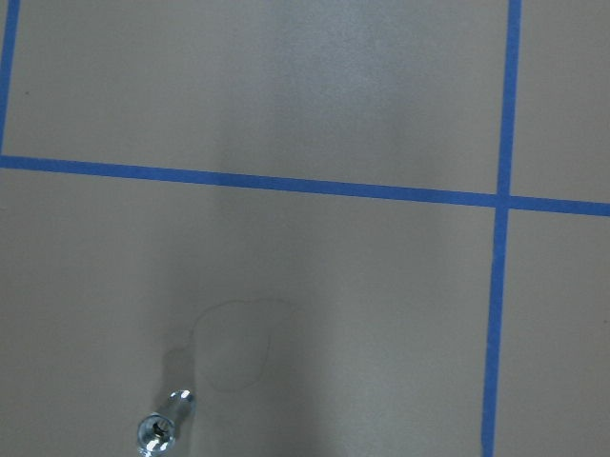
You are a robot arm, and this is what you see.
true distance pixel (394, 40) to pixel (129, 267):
0.270 meters
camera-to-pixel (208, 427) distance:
0.332 meters
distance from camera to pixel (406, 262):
0.331 meters
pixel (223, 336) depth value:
0.335 meters
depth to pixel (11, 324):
0.344 meters
